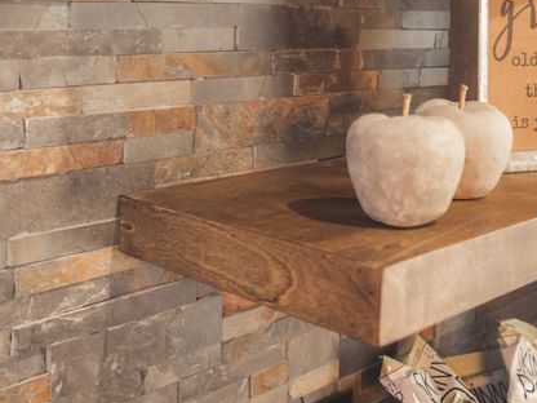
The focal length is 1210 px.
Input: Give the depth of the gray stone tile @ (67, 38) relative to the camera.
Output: 110.4 centimetres
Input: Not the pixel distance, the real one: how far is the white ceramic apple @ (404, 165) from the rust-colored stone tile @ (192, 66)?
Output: 27.1 centimetres
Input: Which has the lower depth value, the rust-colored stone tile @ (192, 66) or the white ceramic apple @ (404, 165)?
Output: the white ceramic apple
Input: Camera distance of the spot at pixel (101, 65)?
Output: 112.7 centimetres
